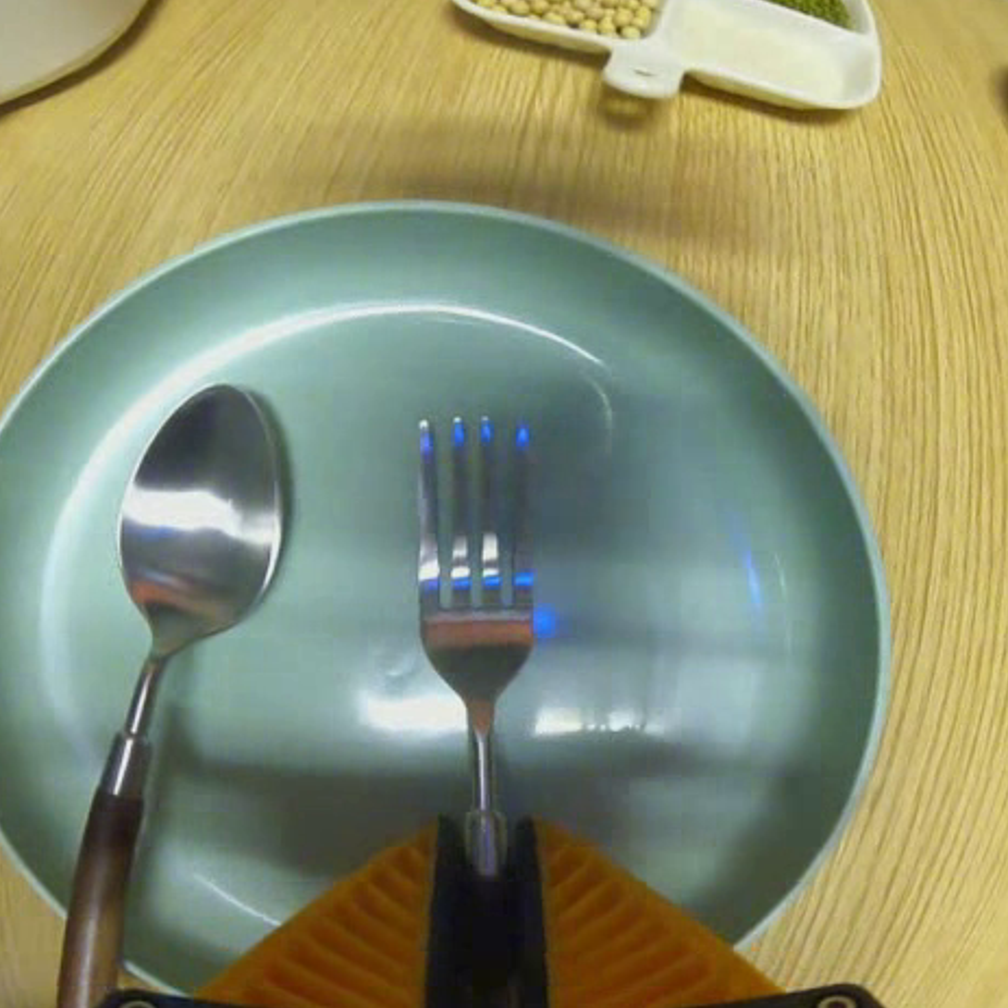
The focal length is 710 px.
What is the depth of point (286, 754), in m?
0.156
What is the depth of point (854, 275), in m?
0.181
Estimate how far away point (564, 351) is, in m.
0.163
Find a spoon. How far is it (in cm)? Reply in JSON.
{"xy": [197, 541], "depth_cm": 15.5}
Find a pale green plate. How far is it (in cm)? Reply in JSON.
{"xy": [390, 316], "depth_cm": 16.4}
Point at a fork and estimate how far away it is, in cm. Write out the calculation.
Pixel: (477, 530)
Edge pixels: (423, 648), (530, 648)
Apparent span = 530 - 423 = 107 px
Physical span ≈ 2.4 cm
Distance = focal length * physical span / apparent span = 710 * 2.4 / 107 = 15.9 cm
